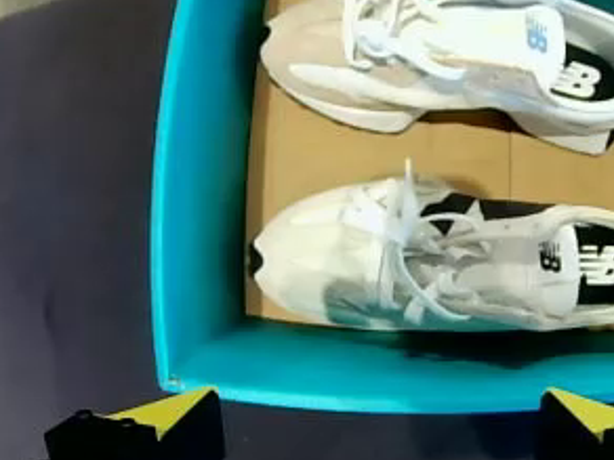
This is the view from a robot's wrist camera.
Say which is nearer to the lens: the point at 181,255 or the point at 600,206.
point at 181,255
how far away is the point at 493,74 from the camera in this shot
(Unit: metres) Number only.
0.22
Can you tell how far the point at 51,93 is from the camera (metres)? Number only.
0.40
